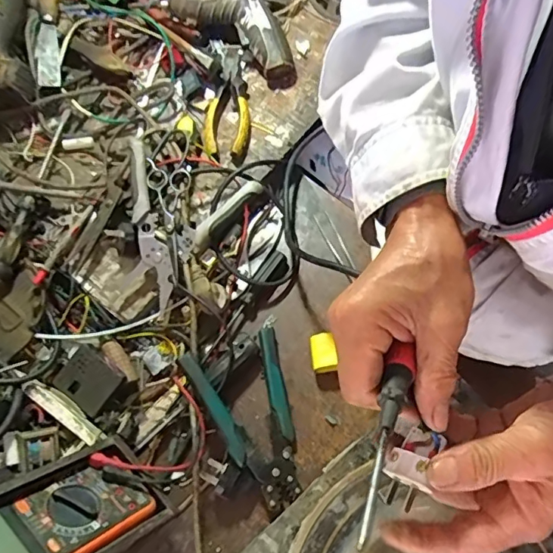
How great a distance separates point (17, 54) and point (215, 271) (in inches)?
15.06

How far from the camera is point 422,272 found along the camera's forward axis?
0.929ft

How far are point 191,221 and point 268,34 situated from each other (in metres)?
0.261

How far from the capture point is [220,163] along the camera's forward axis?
2.100 feet

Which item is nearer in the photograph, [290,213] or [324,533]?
[324,533]

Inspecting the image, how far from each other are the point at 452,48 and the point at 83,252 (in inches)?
17.81

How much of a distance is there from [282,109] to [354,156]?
1.115 feet

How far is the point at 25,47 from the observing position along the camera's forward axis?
0.682m

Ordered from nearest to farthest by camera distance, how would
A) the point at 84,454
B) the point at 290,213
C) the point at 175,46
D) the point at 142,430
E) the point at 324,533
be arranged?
the point at 324,533 < the point at 84,454 < the point at 142,430 < the point at 290,213 < the point at 175,46

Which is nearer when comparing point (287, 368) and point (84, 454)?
point (84, 454)

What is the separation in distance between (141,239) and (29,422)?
0.219 metres

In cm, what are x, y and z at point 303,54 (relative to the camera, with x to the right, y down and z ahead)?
(3.8, -29.6, 69.4)

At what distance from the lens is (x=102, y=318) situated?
0.596 metres

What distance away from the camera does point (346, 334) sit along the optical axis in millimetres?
279

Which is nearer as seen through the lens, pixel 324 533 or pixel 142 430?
pixel 324 533

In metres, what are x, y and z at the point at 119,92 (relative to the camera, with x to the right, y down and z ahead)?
(-0.195, -0.230, 0.669)

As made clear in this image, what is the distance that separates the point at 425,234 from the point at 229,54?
0.478 meters

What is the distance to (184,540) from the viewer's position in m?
0.507

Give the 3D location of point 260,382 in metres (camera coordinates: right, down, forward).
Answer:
(-0.017, 0.117, 0.561)

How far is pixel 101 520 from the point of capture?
0.452 m

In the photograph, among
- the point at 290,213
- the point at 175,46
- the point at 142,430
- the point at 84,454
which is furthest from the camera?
the point at 175,46

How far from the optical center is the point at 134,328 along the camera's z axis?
1.908ft

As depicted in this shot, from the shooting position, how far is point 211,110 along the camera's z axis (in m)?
0.652
